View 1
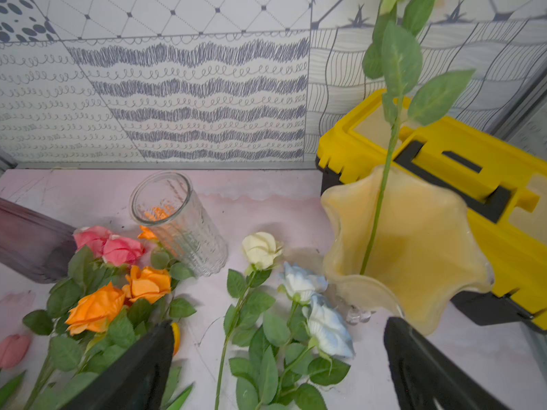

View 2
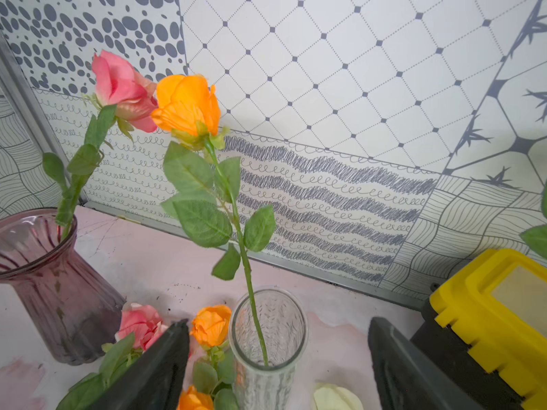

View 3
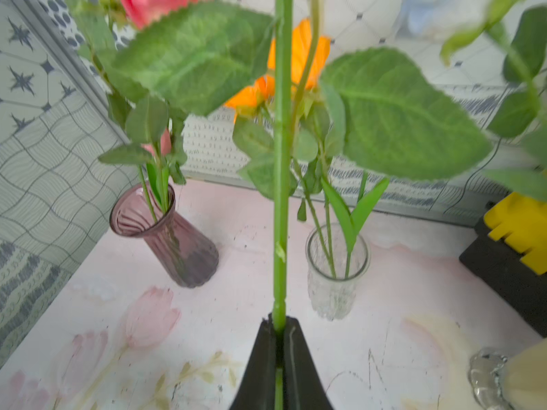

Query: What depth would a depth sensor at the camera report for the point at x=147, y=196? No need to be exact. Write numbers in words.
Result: Thirty-three centimetres.
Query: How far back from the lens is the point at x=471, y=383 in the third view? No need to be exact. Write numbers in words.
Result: Thirty-four centimetres.
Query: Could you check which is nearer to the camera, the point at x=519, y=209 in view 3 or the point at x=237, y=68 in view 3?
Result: The point at x=237, y=68 in view 3.
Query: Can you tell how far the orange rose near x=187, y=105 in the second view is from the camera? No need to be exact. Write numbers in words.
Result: Twenty centimetres.
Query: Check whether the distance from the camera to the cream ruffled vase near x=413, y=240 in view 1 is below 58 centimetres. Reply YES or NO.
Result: YES.
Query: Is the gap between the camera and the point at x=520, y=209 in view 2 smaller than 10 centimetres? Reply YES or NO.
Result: NO.
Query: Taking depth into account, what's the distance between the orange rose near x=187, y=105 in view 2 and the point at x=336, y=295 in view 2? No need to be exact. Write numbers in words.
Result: Forty-two centimetres.
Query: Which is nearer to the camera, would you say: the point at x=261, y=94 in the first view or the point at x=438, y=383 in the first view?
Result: The point at x=438, y=383 in the first view.
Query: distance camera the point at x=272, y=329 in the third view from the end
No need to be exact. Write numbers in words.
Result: Thirty-six centimetres.
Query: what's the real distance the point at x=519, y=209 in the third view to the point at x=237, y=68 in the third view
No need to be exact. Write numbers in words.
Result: Forty-two centimetres.
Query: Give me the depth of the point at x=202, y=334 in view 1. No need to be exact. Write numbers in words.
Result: Thirty-nine centimetres.
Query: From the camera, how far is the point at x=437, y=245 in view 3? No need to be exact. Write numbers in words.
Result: Forty-six centimetres.
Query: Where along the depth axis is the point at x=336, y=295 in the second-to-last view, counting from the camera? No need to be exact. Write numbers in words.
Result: Forty-seven centimetres.
